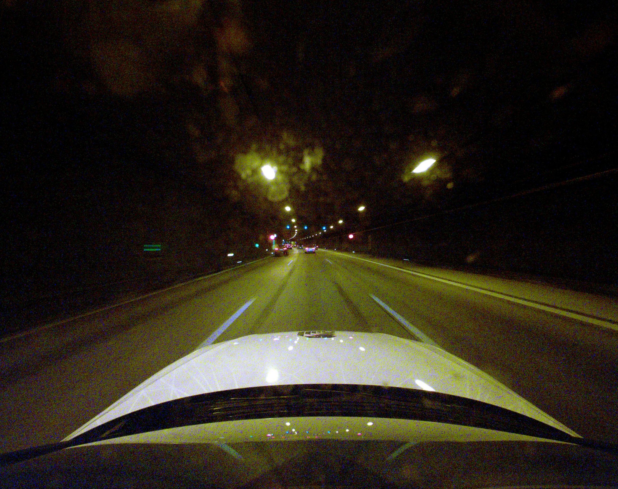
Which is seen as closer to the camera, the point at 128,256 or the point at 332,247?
the point at 128,256

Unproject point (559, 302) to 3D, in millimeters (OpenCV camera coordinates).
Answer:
(6096, 1456, 5736)

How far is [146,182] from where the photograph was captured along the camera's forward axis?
31.8 ft

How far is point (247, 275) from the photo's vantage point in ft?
38.7

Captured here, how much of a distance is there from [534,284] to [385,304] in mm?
6467

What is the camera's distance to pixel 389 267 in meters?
15.3

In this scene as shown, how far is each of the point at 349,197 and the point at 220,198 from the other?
377 inches

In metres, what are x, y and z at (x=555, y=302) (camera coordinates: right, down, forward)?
(6.06, 1.46, 5.78)

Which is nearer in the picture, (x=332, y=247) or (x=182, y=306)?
(x=182, y=306)

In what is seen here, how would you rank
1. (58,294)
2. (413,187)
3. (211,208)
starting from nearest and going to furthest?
(58,294) < (413,187) < (211,208)

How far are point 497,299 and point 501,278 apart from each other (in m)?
4.85

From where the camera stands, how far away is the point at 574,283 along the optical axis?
25.5 feet

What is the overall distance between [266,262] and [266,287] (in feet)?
43.5

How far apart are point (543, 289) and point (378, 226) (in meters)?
23.6

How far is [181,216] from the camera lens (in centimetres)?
1226

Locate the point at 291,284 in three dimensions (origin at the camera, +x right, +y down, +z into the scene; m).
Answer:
(-0.82, 1.57, 8.87)

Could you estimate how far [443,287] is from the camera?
318 inches

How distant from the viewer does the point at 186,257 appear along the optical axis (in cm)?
1293

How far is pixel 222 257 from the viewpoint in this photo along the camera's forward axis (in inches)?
729

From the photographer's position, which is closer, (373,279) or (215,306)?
(215,306)

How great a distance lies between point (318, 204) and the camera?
2043 centimetres

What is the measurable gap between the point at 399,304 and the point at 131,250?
9.71 metres

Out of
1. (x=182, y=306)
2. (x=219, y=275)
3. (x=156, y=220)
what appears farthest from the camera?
(x=219, y=275)
